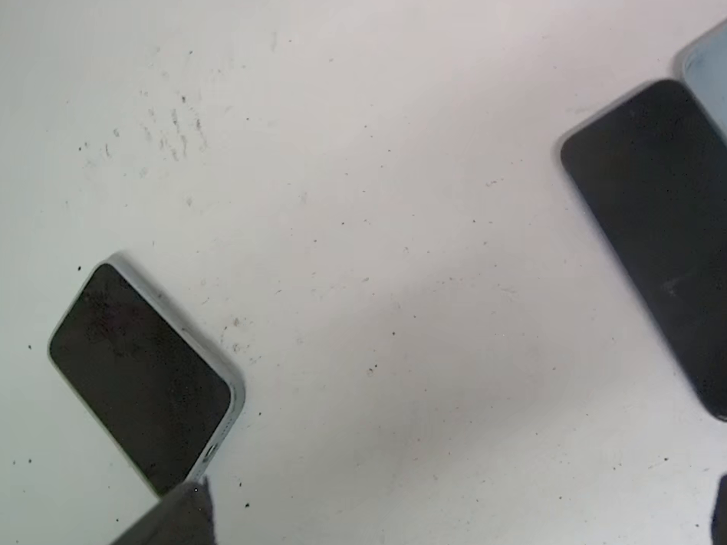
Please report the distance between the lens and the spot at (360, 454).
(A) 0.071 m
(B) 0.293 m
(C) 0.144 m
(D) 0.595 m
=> B
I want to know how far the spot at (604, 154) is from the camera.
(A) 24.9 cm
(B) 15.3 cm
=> A
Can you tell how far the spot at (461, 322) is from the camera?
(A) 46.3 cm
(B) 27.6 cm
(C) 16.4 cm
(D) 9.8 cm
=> B
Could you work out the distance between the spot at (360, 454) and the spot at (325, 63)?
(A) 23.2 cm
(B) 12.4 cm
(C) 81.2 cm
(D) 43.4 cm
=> A
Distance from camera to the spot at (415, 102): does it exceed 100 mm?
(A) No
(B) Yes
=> B
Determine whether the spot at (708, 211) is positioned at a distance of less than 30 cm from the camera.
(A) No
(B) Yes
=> B
